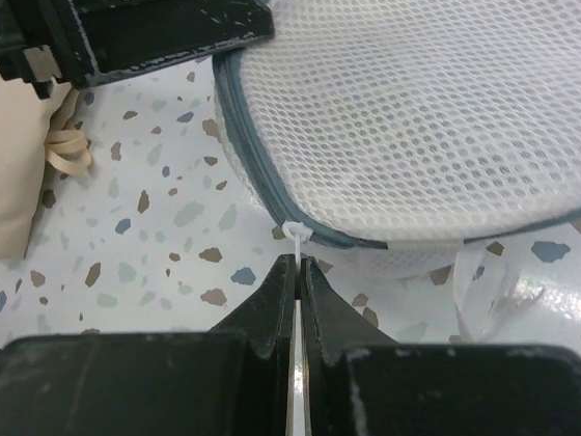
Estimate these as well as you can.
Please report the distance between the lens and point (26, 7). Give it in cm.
12.1cm, roughly.
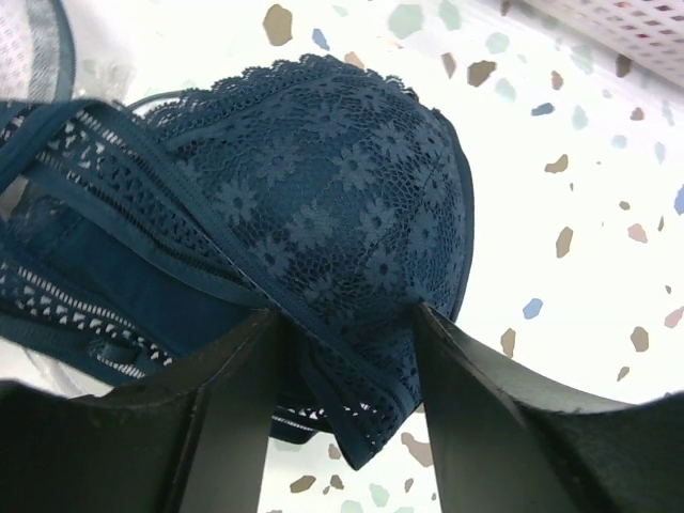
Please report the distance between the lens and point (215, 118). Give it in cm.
13.0cm, roughly.
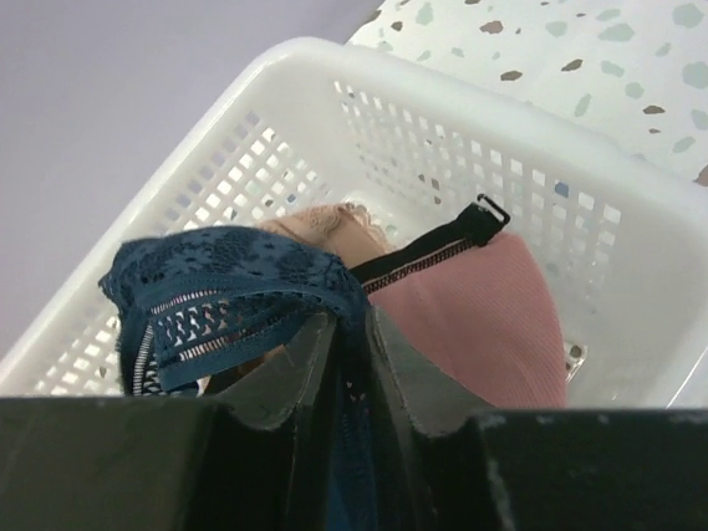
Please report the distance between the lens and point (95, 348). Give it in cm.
29.7cm, roughly.
